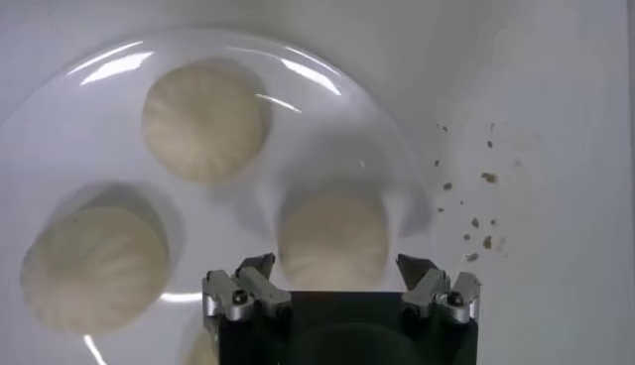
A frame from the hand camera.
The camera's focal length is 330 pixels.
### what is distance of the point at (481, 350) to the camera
27.3cm

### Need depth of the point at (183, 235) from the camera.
24.0cm

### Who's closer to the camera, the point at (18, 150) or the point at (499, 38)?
The point at (18, 150)

